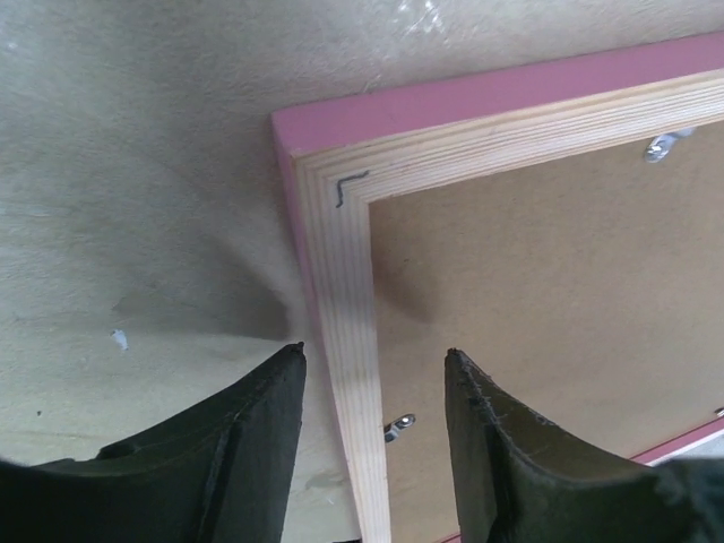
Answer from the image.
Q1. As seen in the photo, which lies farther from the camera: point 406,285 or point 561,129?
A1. point 406,285

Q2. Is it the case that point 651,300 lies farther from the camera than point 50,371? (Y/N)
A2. Y

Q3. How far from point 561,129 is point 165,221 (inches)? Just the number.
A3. 3.6

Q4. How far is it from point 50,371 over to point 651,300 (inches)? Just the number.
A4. 8.3

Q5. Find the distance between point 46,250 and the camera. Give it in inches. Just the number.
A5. 4.4

